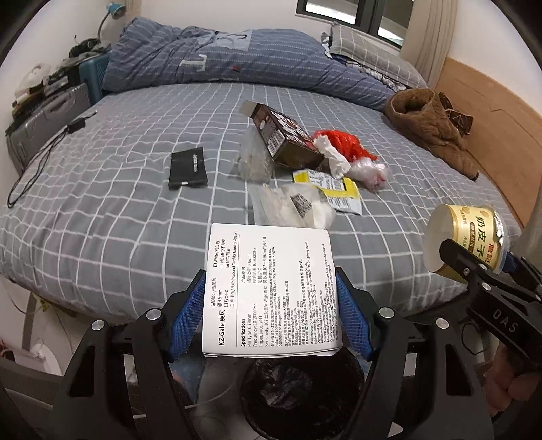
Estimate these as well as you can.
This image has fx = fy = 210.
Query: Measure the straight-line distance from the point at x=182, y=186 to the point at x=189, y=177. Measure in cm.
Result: It's about 2 cm.
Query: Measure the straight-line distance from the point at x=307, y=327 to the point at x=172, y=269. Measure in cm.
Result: It's about 17 cm.
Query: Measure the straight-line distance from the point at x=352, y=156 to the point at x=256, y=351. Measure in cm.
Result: It's about 36 cm.
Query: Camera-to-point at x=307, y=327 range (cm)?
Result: 9 cm from the camera.
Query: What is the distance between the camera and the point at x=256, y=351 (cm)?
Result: 8 cm, roughly.
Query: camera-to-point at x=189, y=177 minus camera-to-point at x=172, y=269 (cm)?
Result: My estimate is 8 cm.
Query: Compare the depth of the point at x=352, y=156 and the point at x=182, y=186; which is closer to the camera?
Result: Pretty sure it's the point at x=182, y=186.
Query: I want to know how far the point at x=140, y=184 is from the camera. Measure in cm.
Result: About 28 cm.
